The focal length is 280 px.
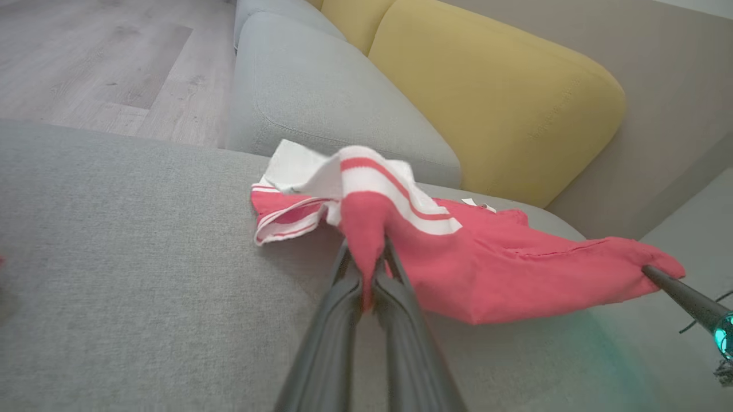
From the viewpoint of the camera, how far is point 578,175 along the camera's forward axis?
0.82 m

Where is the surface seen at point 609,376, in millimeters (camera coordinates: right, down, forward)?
(264, 172, 290)

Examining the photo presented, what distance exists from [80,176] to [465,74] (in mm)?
930

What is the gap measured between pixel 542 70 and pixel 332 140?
0.54 m

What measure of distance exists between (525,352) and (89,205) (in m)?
0.40

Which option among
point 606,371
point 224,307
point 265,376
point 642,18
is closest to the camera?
point 265,376

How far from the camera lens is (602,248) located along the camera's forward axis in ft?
1.01

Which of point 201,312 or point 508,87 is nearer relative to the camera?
point 201,312

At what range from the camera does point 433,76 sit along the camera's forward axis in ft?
3.24

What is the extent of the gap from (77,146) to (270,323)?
0.848 ft

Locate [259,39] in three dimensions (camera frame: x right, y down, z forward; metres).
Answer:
(-0.340, -0.566, 0.870)

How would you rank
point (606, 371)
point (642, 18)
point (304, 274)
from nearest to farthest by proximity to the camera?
point (304, 274) < point (606, 371) < point (642, 18)

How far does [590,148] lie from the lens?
737mm

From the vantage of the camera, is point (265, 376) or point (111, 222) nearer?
point (265, 376)

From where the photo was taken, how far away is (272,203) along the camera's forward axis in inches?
10.42

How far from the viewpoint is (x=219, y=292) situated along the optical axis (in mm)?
195

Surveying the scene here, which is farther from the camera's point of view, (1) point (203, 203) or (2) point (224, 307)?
(1) point (203, 203)

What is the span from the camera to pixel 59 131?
0.858 ft

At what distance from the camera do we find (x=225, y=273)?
8.15 inches

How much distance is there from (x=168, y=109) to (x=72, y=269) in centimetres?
107.9

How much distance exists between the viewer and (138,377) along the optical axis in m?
0.14

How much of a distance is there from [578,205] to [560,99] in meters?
0.37

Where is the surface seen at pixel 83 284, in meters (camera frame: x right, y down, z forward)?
(-0.176, 0.041, 0.166)
